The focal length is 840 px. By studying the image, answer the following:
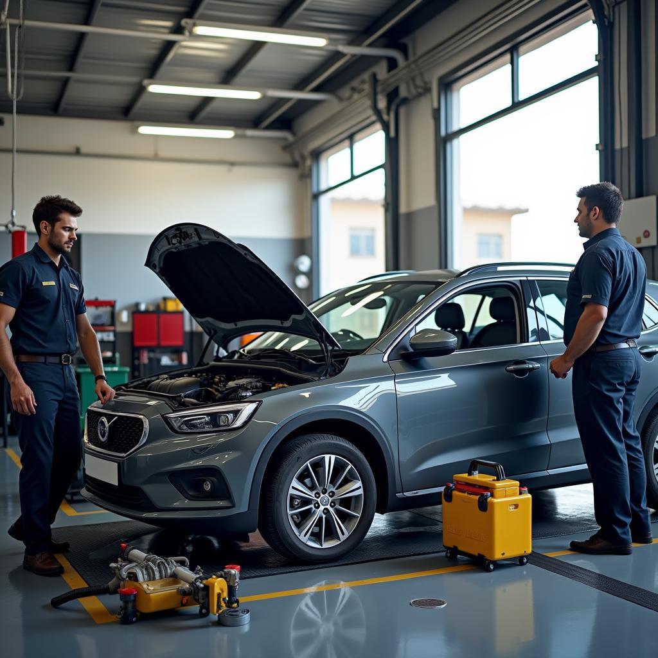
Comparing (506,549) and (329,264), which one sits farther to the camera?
(329,264)

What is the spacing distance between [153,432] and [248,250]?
0.99 metres

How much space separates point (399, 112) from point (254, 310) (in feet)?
26.5

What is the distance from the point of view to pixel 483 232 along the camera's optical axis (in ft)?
39.9

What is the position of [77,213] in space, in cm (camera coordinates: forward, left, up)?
(433, 130, 60)

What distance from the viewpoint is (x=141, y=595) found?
341 cm

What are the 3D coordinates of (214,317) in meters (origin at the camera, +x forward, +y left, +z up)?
(5.01, 0.69, 0.07)

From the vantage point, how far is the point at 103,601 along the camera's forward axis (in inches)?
145

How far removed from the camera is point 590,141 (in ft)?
28.1

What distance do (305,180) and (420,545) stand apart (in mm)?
12379

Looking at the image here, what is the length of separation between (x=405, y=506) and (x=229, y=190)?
12.3m

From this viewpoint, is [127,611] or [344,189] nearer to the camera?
[127,611]

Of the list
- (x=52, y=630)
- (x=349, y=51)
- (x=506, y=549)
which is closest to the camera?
(x=52, y=630)

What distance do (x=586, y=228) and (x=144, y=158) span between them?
1215 cm

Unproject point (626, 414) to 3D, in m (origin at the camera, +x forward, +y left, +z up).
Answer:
(4.40, -1.56, -0.45)

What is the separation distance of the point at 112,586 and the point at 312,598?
0.85m

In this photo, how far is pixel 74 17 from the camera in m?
10.6

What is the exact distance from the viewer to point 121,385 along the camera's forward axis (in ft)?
16.1

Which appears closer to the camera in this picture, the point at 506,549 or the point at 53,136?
the point at 506,549

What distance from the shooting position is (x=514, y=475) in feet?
14.9

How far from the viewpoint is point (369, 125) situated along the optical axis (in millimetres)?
13484

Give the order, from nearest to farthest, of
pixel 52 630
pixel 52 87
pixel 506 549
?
pixel 52 630
pixel 506 549
pixel 52 87

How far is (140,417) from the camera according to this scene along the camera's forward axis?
4.06 metres
